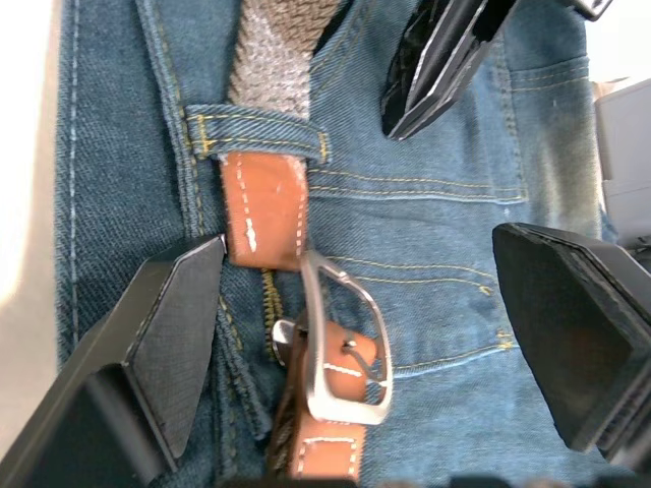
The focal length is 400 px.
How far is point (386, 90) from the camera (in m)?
0.171
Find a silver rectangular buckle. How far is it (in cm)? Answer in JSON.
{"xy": [327, 407], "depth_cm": 9.1}
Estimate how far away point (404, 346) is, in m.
0.141
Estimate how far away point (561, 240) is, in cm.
7.8
